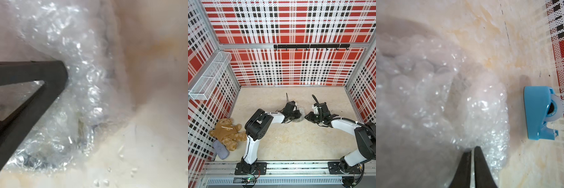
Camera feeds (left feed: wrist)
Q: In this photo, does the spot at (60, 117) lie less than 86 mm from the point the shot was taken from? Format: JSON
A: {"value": false}
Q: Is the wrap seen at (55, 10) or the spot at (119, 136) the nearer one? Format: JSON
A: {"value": "wrap seen at (55, 10)"}
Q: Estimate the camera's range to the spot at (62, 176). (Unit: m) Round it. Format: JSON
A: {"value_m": 0.18}
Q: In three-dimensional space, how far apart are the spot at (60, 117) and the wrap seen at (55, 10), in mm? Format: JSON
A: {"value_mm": 63}
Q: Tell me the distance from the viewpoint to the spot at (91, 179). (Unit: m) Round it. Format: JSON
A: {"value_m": 0.17}
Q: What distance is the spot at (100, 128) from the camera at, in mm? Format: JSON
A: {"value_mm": 140}
